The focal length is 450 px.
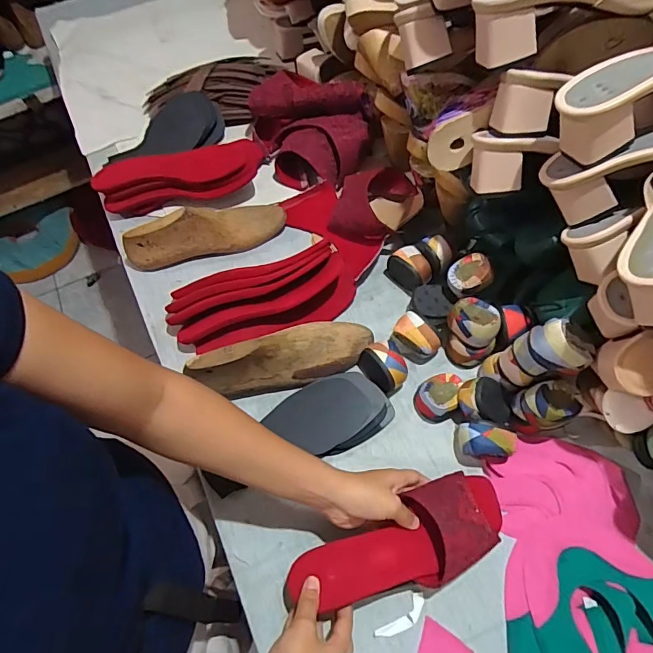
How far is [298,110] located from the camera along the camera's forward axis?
28.56 inches

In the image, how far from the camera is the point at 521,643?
457 millimetres

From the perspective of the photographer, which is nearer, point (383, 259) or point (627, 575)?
point (627, 575)

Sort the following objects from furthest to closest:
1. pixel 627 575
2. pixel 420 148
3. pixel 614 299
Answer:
pixel 420 148 → pixel 627 575 → pixel 614 299

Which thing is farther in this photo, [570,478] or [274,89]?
[274,89]

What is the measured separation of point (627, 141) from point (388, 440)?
39.6 cm

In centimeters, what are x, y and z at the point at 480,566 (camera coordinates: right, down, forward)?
(16.8, 26.2, 49.7)

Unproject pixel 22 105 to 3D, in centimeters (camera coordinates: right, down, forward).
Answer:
(-81.4, -59.2, 121.5)

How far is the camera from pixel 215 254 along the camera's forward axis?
0.70 metres

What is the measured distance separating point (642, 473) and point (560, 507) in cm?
11.1

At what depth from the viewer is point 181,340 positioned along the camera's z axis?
2.024 ft

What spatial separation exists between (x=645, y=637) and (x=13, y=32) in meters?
1.77

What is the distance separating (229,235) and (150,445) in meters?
0.38

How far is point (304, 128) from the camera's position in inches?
28.87

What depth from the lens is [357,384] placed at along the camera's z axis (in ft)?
1.88

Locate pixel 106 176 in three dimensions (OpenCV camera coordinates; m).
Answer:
(-0.354, -0.241, 0.731)

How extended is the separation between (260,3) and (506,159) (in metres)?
0.80

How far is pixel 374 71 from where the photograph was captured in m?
0.68

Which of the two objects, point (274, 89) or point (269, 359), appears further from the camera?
point (274, 89)

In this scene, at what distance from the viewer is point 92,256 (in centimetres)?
174.1

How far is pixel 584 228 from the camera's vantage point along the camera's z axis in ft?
1.55

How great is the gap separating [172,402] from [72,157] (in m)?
1.86

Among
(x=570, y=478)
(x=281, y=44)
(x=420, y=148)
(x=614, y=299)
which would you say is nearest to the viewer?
(x=614, y=299)
